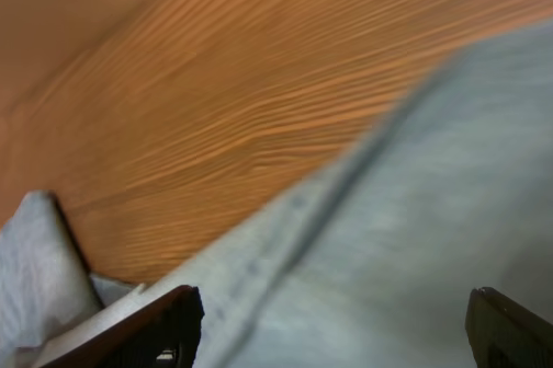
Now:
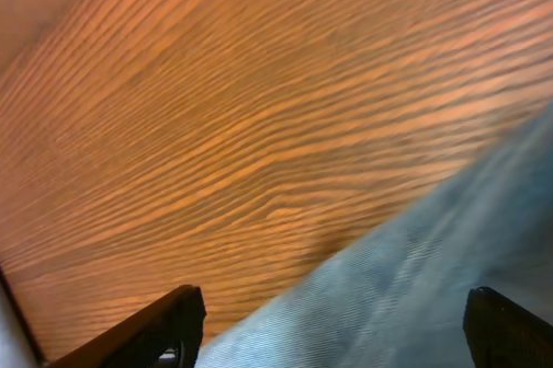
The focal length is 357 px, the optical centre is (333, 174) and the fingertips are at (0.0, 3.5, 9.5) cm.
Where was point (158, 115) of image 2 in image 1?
[186, 101]
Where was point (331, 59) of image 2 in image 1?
[300, 74]
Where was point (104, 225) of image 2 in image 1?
[141, 175]
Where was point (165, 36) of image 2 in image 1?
[196, 48]
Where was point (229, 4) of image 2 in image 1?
[240, 32]
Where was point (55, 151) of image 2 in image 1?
[110, 121]
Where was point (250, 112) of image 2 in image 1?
[246, 103]
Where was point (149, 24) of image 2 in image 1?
[186, 38]
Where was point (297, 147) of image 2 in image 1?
[272, 128]
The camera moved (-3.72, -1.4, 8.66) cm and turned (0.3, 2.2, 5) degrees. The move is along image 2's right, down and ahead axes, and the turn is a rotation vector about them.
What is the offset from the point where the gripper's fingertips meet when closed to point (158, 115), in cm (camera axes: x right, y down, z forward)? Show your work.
In image 1: (186, 101)
Lens distortion: small
Corrected for the turn = (186, 101) rotated by (-0.3, -2.2, -5) degrees = (164, 116)
Shift in x = 164 − 158 = 6 px, too small to triangulate
Depth ≈ 19.4 cm
Right of the camera = (x − centre x) × depth ÷ focal length = (158 − 333) × 19.4 ÷ 357 = -9.5 cm
Down from the camera = (y − centre y) × depth ÷ focal length = (115 − 174) × 19.4 ÷ 357 = -3.2 cm
From the fingertips = (right, down, depth) − fingertips = (-9.5, -3.2, 19.4) − (0.0, 3.5, 9.5) = (-9.5, -6.7, 9.9) cm
Would the fingertips close on that exact spot? no
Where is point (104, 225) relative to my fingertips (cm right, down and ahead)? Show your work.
In image 1: (141, 175)
Lens distortion: small
Corrected for the turn = (141, 175) rotated by (-0.3, -2.2, -5) degrees = (124, 195)
Shift in y = 195 − 225 = -30 px
Pixels from centre = 195 − 174 = 21 px
Depth = (focal length × move down − pixels from centre × move ahead) ÷ shift = (357 × (-1.4) − 21 × 8.66) ÷ (-30) = (-499.8 − 181.86) ÷ (-30) = -681.66 ÷ (-30) = 22.7 cm
Right of the camera = (x − centre x) × depth ÷ focal length = (104 − 333) × 22.7 ÷ 357 = -14.6 cm
Down from the camera = (y − centre y) × depth ÷ focal length = (225 − 174) × 22.7 ÷ 357 = 3.2 cm
From the fingertips = (right, down, depth) − fingertips = (-14.6, 3.2, 22.7) − (0.0, 3.5, 9.5) = (-14.6, -0.3, 13.2) cm
Would the fingertips close on that exact spot? no
